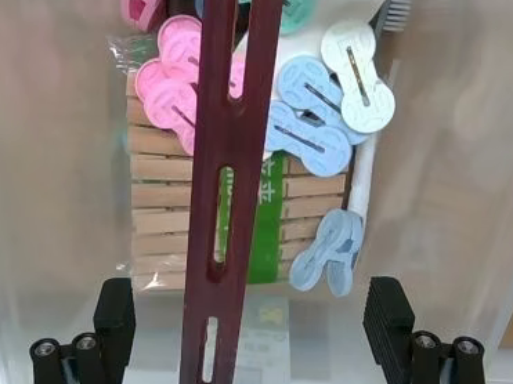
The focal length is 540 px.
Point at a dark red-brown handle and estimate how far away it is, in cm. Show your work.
Location: (230, 141)
Edges: (193, 159), (259, 164)
Size in the image = sqrt((259 - 193)**2 + (164 - 159)**2) = 66 px
True size ~ 1.7 cm
Depth = focal length * true size / size in the image = 540 * 1.7 / 66 = 13.9 cm
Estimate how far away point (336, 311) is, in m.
0.347
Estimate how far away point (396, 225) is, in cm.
32.8
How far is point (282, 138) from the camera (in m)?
0.264
